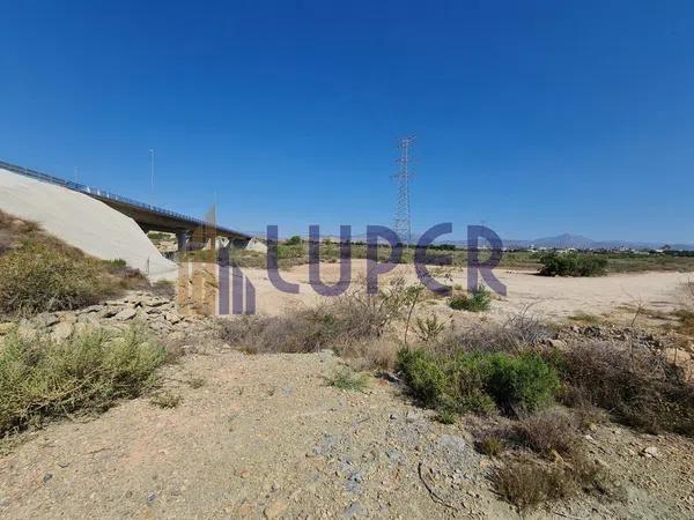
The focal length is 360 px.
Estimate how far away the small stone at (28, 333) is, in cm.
625.2
